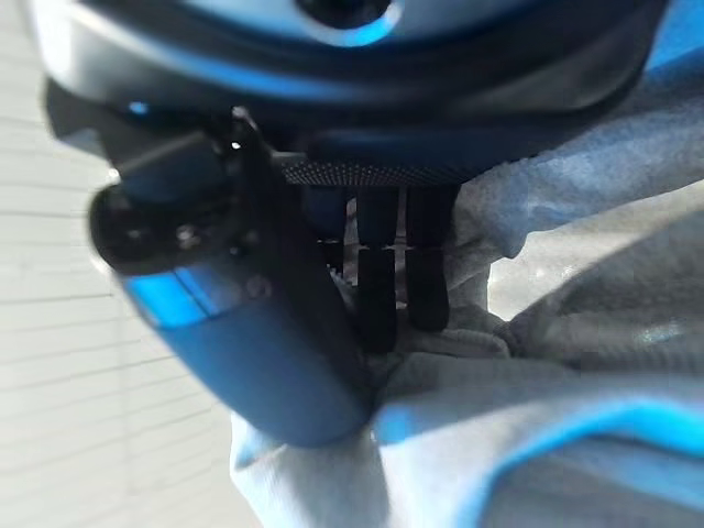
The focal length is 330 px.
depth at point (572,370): 7.6 centimetres
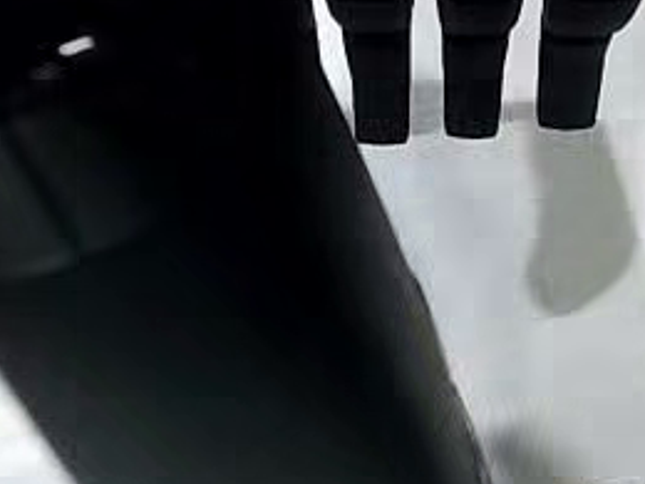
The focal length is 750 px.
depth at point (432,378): 8.9 centimetres
